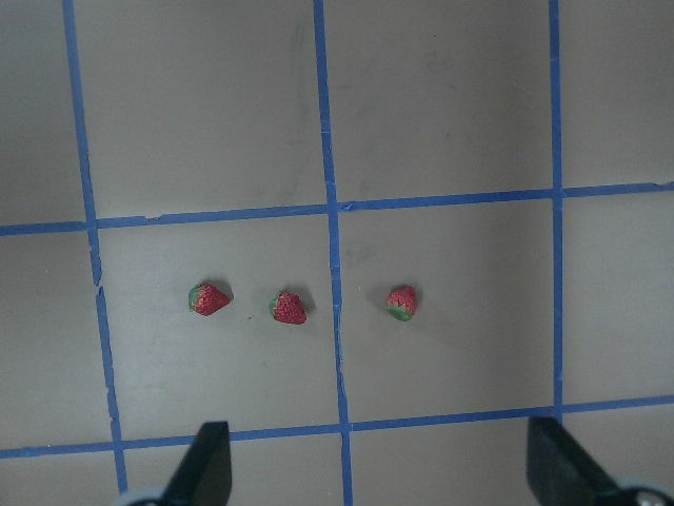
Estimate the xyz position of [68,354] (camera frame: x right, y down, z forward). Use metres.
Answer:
(-0.278, 0.103, 0.503)

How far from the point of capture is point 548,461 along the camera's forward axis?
13.0cm

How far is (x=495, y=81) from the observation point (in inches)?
19.38

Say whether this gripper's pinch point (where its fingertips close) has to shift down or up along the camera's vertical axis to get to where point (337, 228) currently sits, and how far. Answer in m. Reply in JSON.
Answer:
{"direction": "up", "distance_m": 0.085}

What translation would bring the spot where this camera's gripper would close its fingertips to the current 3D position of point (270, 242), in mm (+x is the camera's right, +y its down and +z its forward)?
(-82, -70, 341)

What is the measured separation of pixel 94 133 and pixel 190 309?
0.649 feet

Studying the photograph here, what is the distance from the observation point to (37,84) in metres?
0.472

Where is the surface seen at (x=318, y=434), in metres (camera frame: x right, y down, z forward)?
(-0.021, 0.194, 0.525)

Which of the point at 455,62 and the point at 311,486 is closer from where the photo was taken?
the point at 455,62

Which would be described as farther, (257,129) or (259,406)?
(259,406)

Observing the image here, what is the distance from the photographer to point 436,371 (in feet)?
1.719

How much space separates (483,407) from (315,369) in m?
0.188

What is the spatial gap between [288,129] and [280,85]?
1.67 inches

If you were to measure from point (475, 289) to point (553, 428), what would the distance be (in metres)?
0.392

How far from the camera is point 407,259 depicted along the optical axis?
1.671 feet

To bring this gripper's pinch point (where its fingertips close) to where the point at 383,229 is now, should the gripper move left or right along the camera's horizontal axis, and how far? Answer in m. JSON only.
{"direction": "right", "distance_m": 0.035}

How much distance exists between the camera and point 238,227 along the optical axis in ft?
1.633

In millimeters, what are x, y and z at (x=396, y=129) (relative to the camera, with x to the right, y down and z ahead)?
(59, -127, 493)

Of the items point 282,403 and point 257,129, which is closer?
point 257,129

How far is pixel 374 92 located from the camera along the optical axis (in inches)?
19.22

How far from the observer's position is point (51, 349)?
50.1cm

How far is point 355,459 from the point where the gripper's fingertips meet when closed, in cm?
40.5

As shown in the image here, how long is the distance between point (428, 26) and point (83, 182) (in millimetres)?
375

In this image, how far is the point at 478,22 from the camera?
1.590ft

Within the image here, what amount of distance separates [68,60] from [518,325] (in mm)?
527
